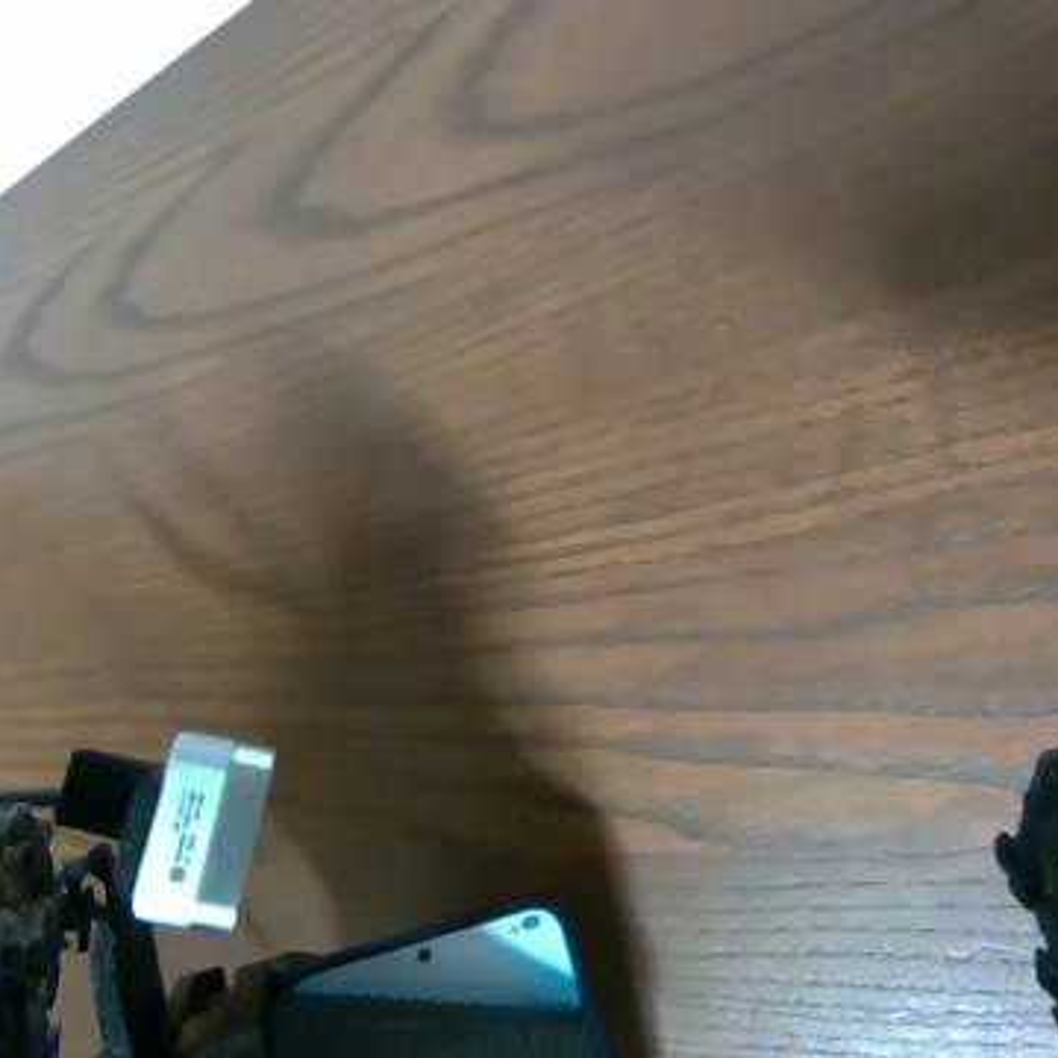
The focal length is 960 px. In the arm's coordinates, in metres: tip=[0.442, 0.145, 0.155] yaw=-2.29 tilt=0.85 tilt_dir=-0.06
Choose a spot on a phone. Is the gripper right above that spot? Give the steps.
Phone: at (462, 988)
Going straight down, the gripper lands at: (895, 788)
Offset right in the picture ≈ -0.100 m
Offset up in the picture ≈ -0.051 m
Picture right, in the arm's axes = (cos(yaw), sin(yaw)) = (cos(-2.29), sin(-2.29)) = (-0.659, -0.752)
Picture up, in the arm's axes = (-sin(yaw), cos(yaw)) = (0.752, -0.659)
Move = offset right × picture right + offset up × picture up = -0.100 × (-0.659, -0.752) + (-0.051) × (0.752, -0.659) = (0.028, 0.109) m
New position = tip + move = (0.442, 0.145) + (0.028, 0.109) = (0.470, 0.254) m
Distance to move = √(0.028² + 0.109²) = 0.113 m
Lined up (within 0.02 m)? 0.113 ≥ 0.02, so no
